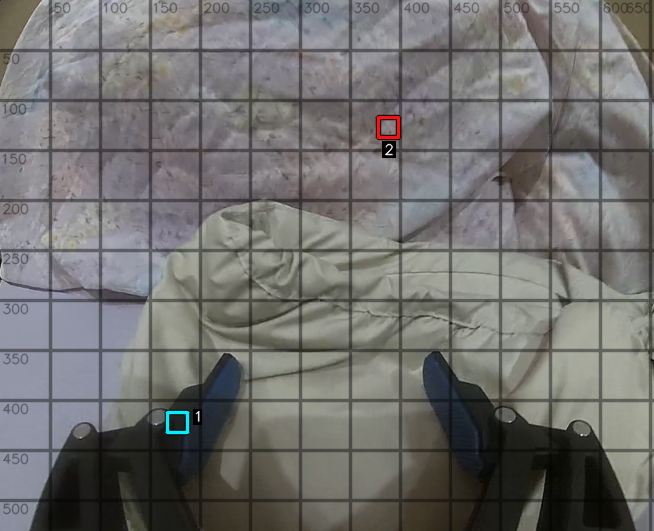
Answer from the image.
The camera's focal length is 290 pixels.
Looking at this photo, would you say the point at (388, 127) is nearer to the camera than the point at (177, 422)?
no
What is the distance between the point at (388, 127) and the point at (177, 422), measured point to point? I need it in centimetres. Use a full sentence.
Between the point at (388, 127) and the point at (177, 422), the distance is 18.1cm.
